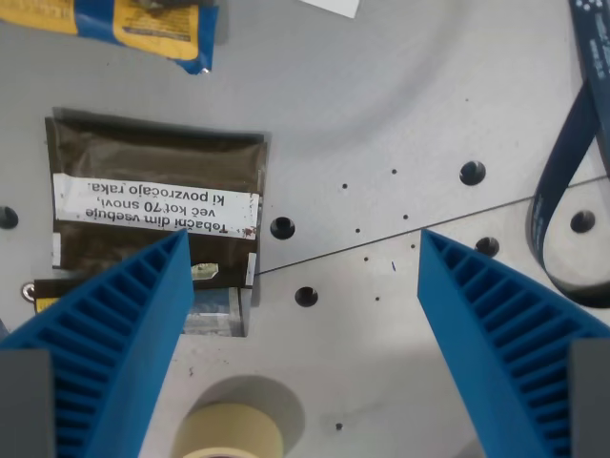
The distance from the camera to pixel (440, 162) comes out to 16 inches.
Looking through the camera, pixel (532, 131) is about 16 inches away.
In the real scene, pixel (532, 131) and pixel (368, 317) are separated by 7 inches, point to point.
